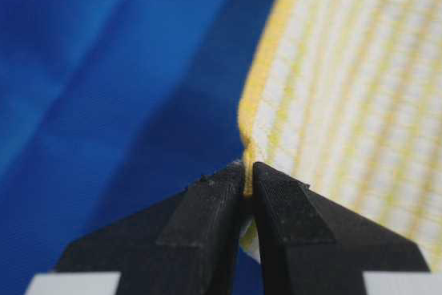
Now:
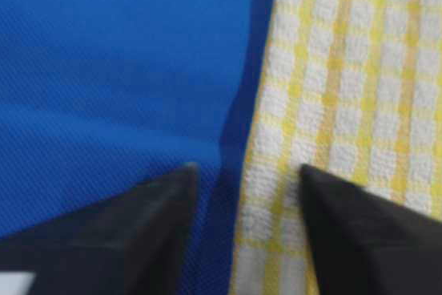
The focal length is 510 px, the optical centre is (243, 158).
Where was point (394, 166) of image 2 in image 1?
out of view
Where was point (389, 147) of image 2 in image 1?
out of view
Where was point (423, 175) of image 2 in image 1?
out of view
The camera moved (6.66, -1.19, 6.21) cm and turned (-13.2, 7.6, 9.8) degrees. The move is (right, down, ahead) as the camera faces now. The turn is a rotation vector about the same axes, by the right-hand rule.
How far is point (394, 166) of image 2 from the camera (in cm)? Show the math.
Match in image 1: out of view, so can't triangulate
Depth by eye ≈ 17.0 cm
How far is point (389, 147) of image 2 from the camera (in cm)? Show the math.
Match in image 1: out of view, so can't triangulate
Depth by eye ≈ 17.0 cm
